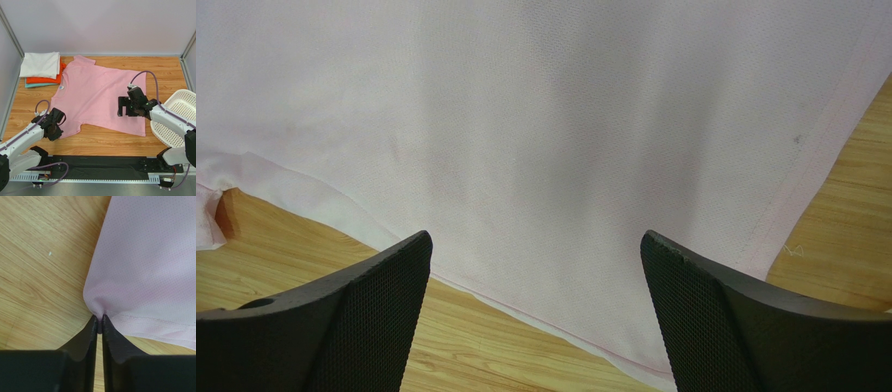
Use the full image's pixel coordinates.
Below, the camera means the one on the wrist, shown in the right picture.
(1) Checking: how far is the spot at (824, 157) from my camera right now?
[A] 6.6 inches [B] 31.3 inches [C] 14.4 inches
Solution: A
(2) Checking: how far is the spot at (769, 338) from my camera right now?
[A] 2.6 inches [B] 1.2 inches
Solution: A
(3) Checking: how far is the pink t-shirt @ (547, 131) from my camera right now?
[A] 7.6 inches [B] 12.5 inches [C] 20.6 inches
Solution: A
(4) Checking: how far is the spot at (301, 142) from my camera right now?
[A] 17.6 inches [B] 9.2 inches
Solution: B
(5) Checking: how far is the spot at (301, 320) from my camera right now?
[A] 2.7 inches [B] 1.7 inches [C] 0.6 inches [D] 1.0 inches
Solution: A
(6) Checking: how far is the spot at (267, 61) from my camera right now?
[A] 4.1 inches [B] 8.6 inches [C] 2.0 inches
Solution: B
